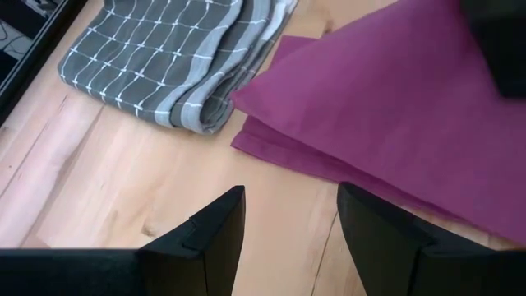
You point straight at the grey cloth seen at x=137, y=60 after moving 5.9 in left and 1.9 in up.
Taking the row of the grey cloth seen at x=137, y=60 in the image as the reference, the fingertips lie below it.
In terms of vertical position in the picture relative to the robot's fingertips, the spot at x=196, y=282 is further down.
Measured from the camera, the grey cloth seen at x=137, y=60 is 11.3 in away.
